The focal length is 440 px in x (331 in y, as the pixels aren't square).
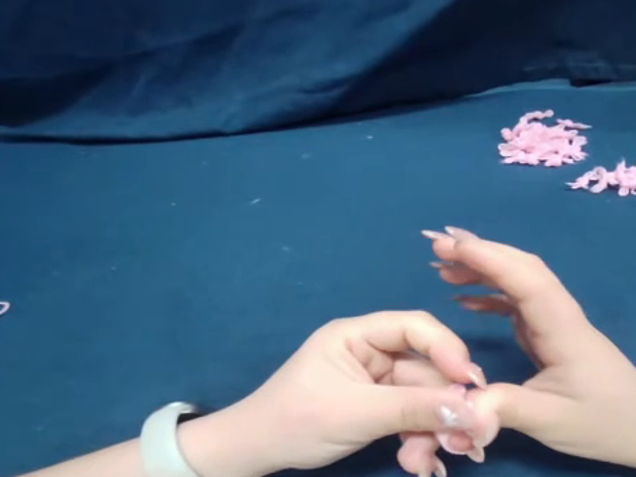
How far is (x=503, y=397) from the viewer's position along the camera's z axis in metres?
0.13

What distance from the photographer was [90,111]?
0.73 metres

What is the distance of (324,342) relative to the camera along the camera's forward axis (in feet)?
0.57

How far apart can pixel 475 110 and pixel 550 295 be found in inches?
22.87

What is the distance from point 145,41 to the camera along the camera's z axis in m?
0.66

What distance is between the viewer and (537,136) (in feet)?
1.60

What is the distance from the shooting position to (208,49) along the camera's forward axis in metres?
0.64

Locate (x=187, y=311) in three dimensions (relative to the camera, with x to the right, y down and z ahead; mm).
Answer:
(-95, 75, 350)

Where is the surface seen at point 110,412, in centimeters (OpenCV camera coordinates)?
(-12.2, 13.8, 27.1)

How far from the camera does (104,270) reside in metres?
0.43

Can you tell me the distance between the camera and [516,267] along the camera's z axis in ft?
0.47

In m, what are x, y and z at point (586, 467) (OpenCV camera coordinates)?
(0.128, 0.146, 0.166)

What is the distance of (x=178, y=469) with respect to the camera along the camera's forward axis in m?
0.17

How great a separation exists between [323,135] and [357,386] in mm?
547
